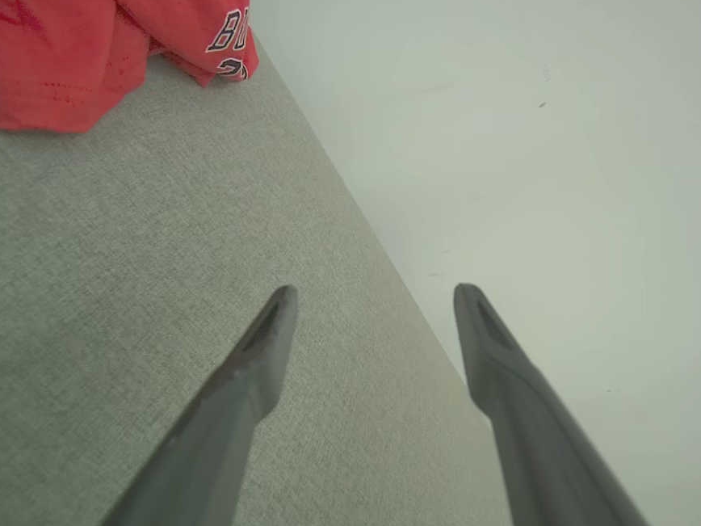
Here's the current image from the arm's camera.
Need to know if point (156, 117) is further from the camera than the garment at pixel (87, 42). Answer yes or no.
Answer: yes
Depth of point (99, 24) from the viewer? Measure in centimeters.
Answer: 16 centimeters
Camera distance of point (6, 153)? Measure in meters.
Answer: 0.15 meters
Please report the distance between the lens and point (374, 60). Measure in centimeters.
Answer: 53 centimeters
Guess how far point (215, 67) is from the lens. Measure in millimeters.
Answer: 234 millimeters
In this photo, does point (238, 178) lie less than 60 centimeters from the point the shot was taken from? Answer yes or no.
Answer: yes
